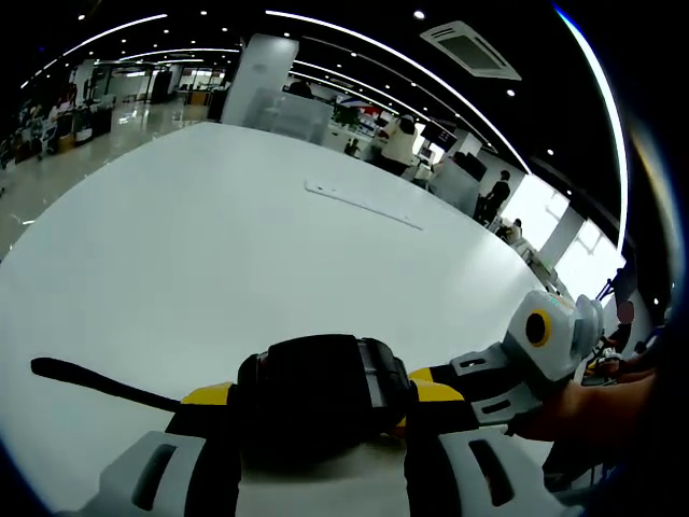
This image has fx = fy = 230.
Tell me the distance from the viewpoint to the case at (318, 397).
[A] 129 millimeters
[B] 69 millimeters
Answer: B
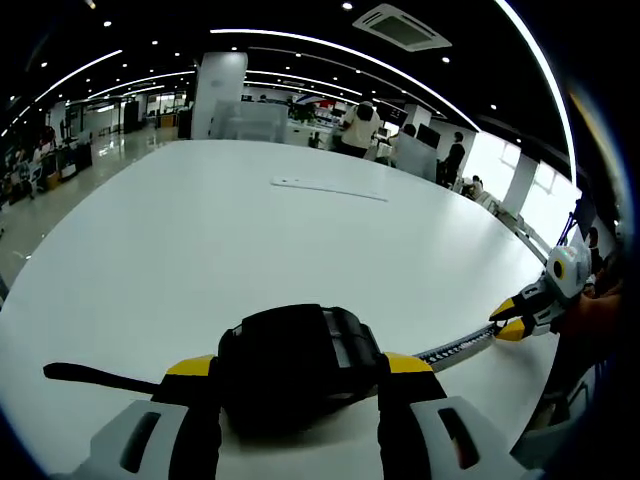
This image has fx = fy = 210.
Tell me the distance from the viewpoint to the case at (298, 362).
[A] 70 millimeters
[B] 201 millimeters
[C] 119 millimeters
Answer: A
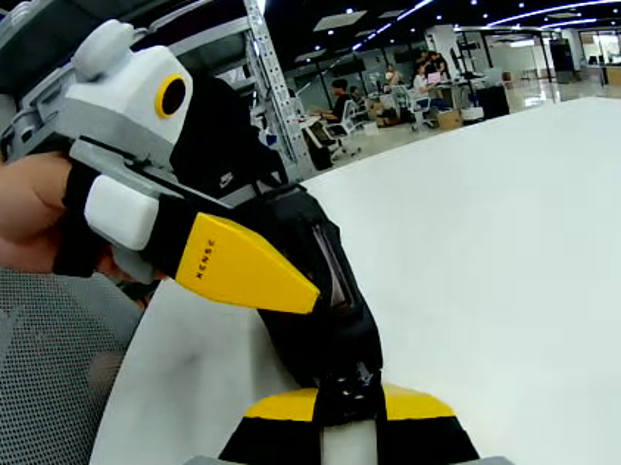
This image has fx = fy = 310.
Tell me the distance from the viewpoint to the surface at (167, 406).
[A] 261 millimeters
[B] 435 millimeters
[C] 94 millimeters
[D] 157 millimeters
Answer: D
